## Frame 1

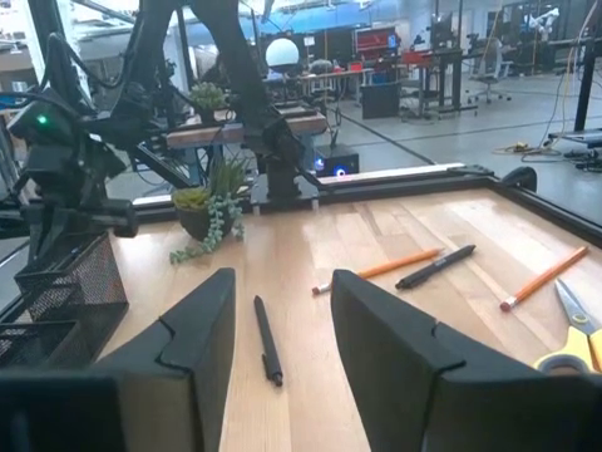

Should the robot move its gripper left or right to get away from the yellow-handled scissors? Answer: left
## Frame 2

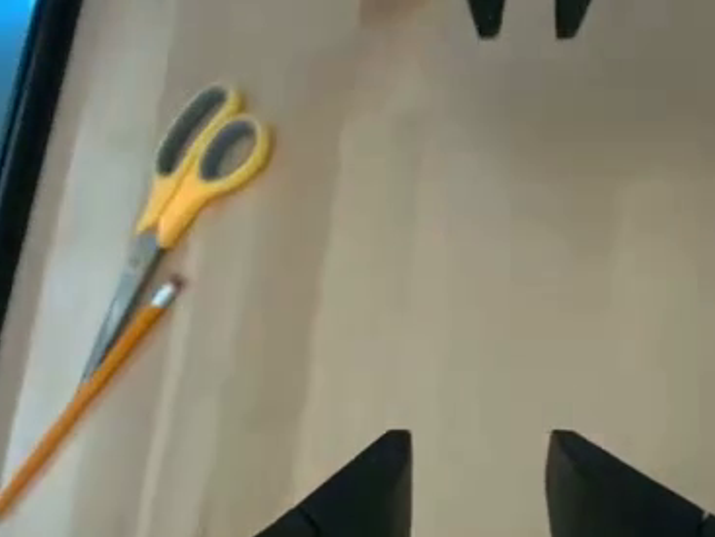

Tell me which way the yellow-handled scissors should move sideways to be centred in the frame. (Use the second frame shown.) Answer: right
